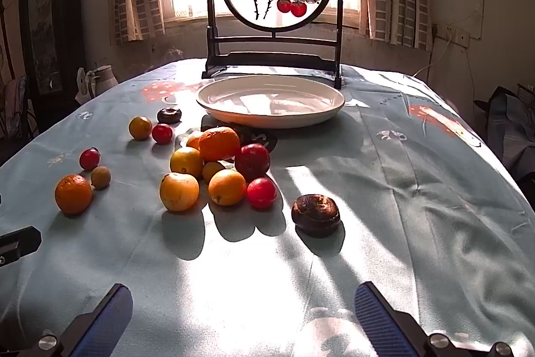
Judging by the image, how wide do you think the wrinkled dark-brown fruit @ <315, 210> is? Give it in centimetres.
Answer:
4.2
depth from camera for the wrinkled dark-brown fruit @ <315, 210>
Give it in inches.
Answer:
8.8
